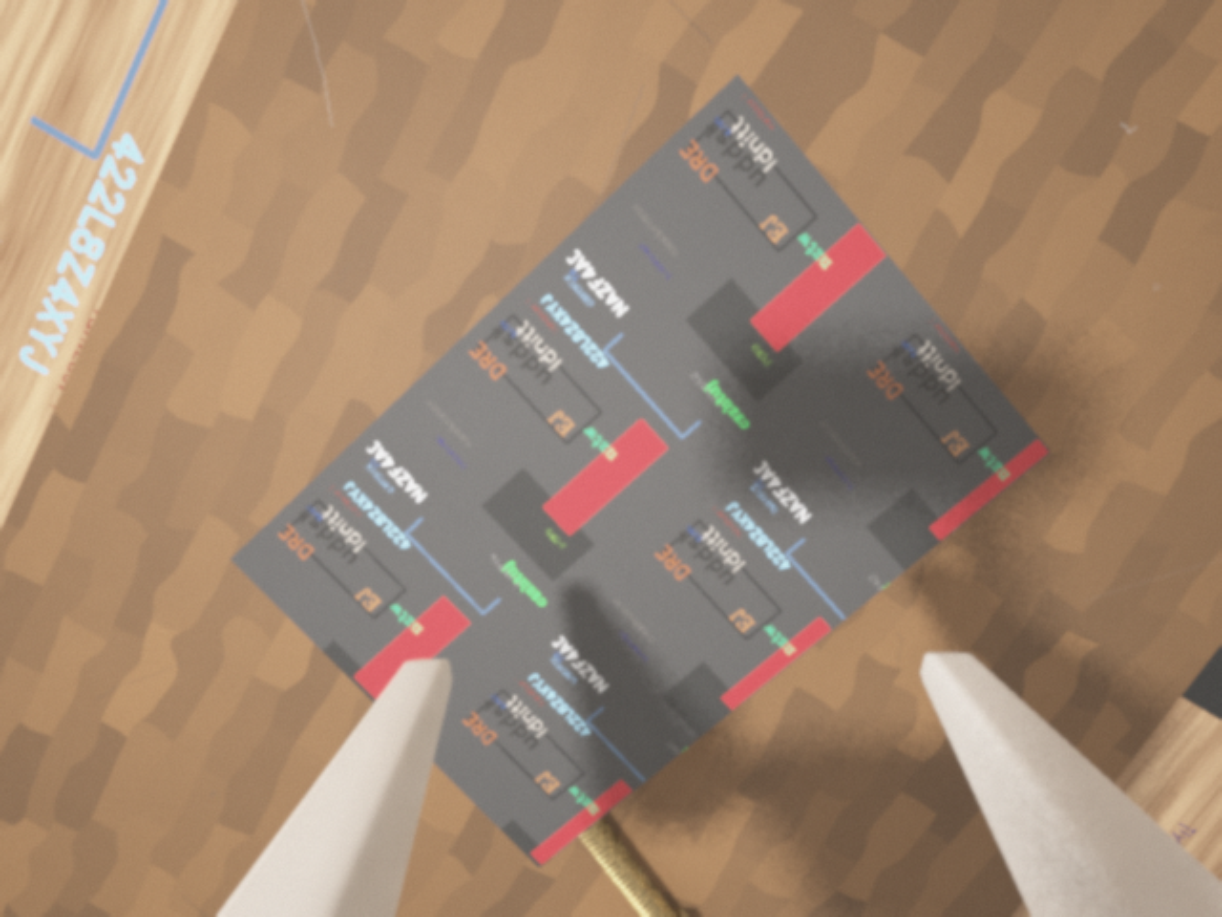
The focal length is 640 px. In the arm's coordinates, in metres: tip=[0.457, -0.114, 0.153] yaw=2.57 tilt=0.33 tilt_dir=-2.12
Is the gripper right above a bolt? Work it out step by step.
Bolt: at (627, 872)
Spot straight below the gripper: (661, 548)
Error right in the image ≈ -0.011 m
Error up in the image ≈ -0.118 m
Image right, in the arm's axes = (cos(yaw), sin(yaw)) = (cos(2.57), sin(2.57)) = (-0.841, 0.541)
Image up, in the arm's axes = (-sin(yaw), cos(yaw)) = (-0.541, -0.841)
Move = error right · image right + error up · image up = -0.011 · (-0.841, 0.541) + (-0.118) · (-0.541, -0.841) = (0.073, 0.093) m
Goal = tip + move = (0.457, -0.114) + (0.073, 0.093) = (0.530, -0.021) m
Length of the move = √(0.073² + 0.093²) = 0.118 m
Lined up (within 0.02 m)? 0.118 ≥ 0.02, so no
